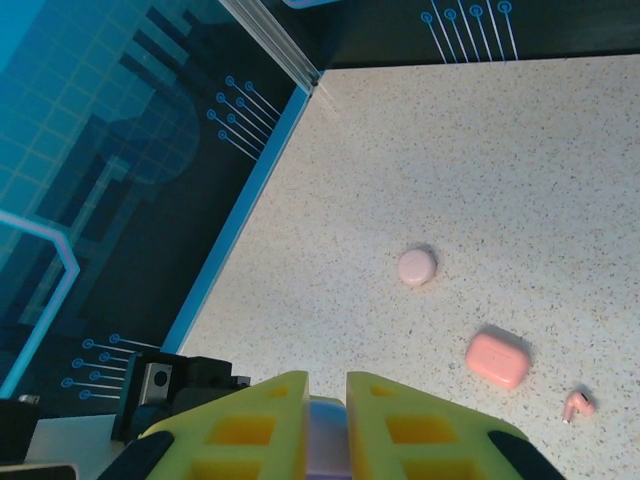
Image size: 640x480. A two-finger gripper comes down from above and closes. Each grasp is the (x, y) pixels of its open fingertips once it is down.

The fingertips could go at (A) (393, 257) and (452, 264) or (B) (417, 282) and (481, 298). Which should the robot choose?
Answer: A

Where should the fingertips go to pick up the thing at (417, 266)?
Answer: [[401, 289], [437, 249]]

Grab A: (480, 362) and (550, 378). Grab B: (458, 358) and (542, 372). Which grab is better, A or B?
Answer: B

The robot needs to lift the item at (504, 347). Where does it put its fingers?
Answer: [[486, 389], [510, 332]]

